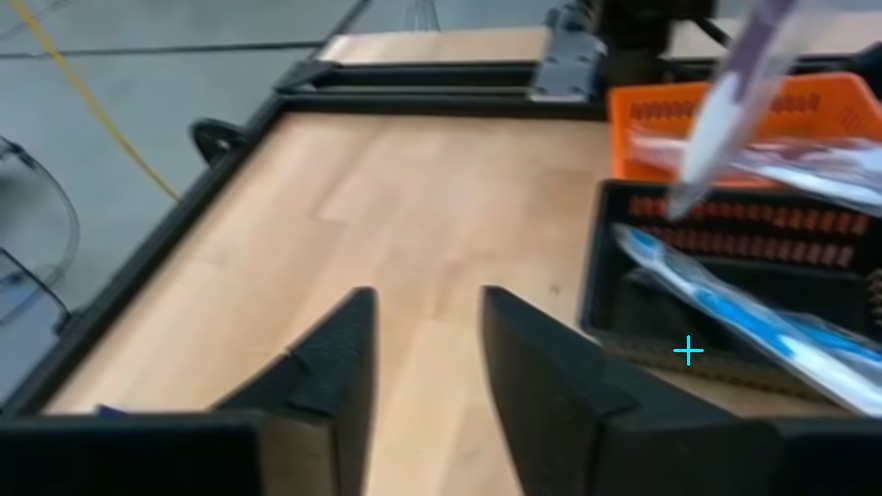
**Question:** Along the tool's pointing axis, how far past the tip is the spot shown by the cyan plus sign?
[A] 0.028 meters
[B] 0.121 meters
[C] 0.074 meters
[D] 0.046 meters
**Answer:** B

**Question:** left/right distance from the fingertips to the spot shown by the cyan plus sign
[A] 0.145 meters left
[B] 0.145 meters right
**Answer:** B

